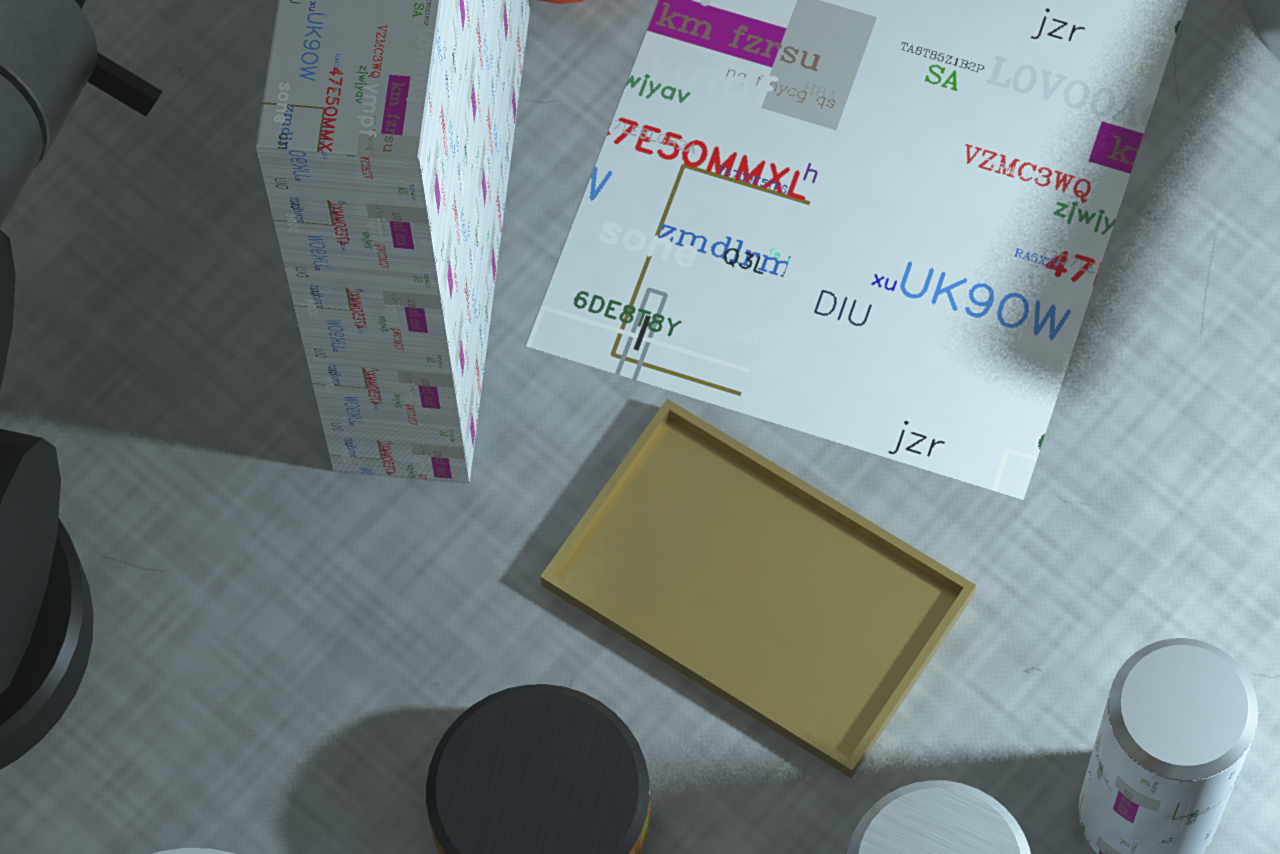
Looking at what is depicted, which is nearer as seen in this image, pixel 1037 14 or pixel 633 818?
pixel 633 818

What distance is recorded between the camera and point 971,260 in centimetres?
162.8

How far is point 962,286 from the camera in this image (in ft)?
5.33

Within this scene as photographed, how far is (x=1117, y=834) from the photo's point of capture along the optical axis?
1489 millimetres

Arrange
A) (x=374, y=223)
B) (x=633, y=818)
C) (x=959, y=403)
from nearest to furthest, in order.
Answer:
1. (x=374, y=223)
2. (x=633, y=818)
3. (x=959, y=403)

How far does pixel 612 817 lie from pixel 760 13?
36.7cm

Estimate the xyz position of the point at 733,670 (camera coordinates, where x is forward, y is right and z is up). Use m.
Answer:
(1.560, 0.037, -0.095)

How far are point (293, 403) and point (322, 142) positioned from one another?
0.977 feet

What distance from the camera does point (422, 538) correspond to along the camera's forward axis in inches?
62.45

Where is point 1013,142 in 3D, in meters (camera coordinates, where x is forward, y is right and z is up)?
(1.648, 0.154, 0.117)

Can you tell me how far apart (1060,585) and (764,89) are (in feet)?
0.81

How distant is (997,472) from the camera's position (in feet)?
5.22

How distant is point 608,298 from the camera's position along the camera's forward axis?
5.329ft

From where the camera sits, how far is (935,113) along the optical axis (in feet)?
5.42

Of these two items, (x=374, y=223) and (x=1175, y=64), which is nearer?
(x=374, y=223)

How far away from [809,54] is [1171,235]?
6.65 inches

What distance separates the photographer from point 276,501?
159.3cm
